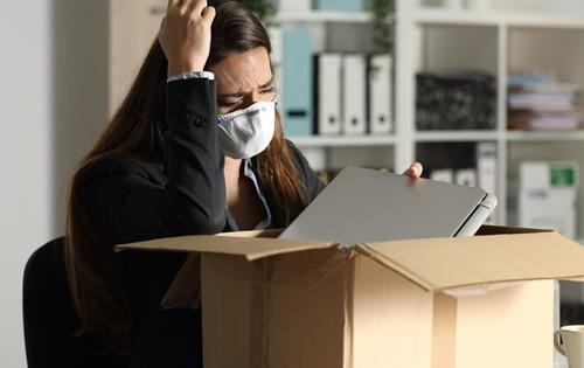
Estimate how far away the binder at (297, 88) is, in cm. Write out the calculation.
Edges: (297, 27), (297, 135)
True size ≈ 37.2 cm
Apparent size = 135 - 27 = 108 px
Focal length ≈ 1660 px
Distance from the camera = focal length · true size / apparent size = 1660 · 37.2 / 108 = 571.8 cm
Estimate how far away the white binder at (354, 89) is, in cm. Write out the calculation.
Edges: (354, 54), (354, 134)
True size ≈ 28.5 cm
Apparent size = 134 - 54 = 80 px
Distance from the camera = focal length · true size / apparent size = 1660 · 28.5 / 80 = 591.4 cm
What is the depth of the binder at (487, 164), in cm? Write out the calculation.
Edges: (487, 142), (487, 192)
True size ≈ 19.3 cm
Apparent size = 192 - 142 = 50 px
Distance from the camera = focal length · true size / apparent size = 1660 · 19.3 / 50 = 640.8 cm
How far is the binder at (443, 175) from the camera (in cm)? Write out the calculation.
Edges: (430, 173), (454, 178)
True size ≈ 9.0 cm
Apparent size = √((454 - 430)² + (178 - 173)²) = 25 px
Distance from the camera = focal length · true size / apparent size = 1660 · 9.0 / 25 = 597.6 cm
